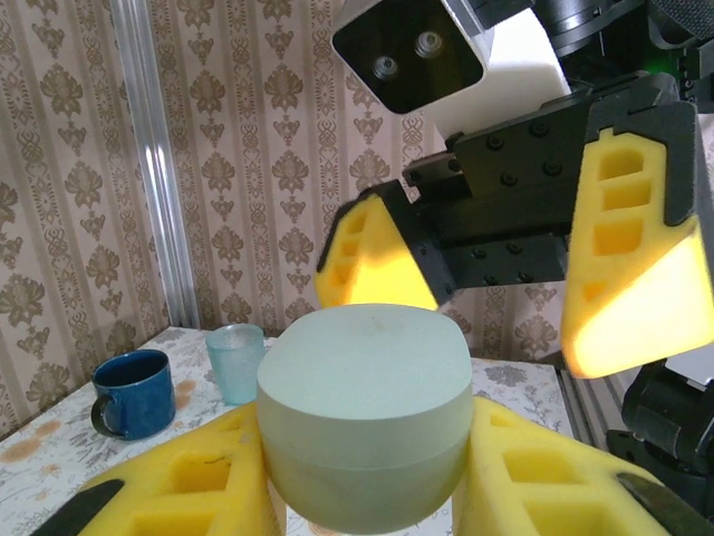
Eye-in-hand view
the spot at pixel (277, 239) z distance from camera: 79.9 cm
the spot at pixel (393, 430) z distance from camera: 6.2 cm
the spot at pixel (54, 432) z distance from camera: 56.5 cm
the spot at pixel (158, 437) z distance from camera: 55.1 cm
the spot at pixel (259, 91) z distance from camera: 71.9 cm
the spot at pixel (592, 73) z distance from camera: 21.6 cm
